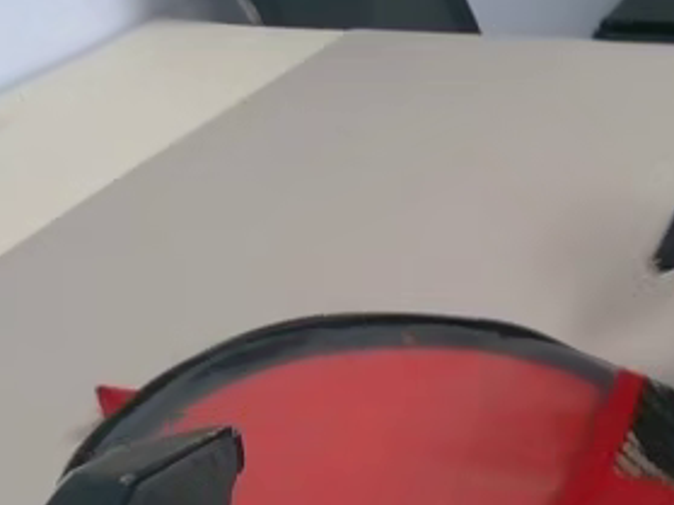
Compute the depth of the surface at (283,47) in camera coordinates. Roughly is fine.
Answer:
827 millimetres
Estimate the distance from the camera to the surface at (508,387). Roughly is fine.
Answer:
330 millimetres
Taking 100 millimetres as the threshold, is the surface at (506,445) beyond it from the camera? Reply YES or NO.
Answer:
YES
